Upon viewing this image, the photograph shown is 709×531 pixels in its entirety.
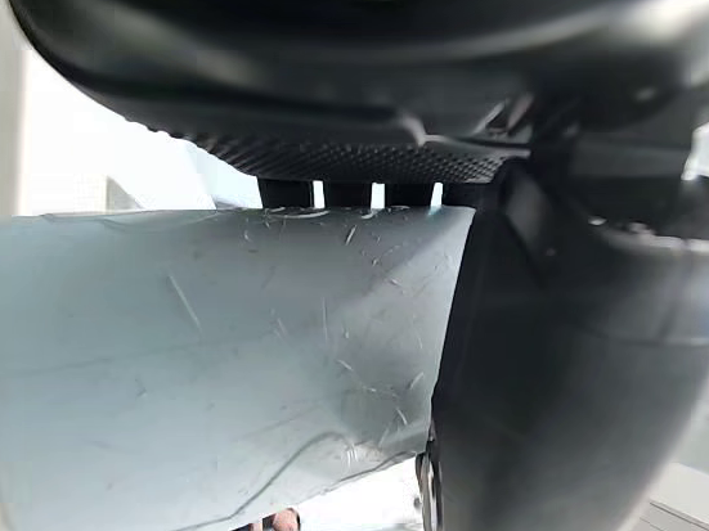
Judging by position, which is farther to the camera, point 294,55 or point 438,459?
point 438,459

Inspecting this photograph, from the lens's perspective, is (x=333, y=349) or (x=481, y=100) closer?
(x=481, y=100)

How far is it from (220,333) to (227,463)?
0.078 feet

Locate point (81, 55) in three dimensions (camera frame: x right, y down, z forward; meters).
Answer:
(-0.032, -0.025, 0.049)

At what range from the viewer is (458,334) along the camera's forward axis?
61 millimetres

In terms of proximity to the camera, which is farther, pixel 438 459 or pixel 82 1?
pixel 438 459

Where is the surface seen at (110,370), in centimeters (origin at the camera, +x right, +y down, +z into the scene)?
(-3.9, 1.7, 6.3)

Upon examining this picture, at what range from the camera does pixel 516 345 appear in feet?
0.169

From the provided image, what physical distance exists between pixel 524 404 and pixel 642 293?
0.021 metres

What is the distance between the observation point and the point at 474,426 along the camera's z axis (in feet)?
0.195

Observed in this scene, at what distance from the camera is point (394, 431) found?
3.14 inches

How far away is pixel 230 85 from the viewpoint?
5.0cm

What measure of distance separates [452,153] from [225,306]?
47 millimetres

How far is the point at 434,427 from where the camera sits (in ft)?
0.228

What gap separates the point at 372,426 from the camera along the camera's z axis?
7.8 cm

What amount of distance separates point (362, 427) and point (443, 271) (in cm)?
3.9

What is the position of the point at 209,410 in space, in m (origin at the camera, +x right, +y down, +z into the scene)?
(-0.025, 0.025, 0.066)

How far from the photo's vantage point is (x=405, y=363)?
8.0 cm

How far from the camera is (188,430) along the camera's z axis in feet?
0.214

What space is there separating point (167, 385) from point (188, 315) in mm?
12

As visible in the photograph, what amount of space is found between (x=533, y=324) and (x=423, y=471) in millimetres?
48
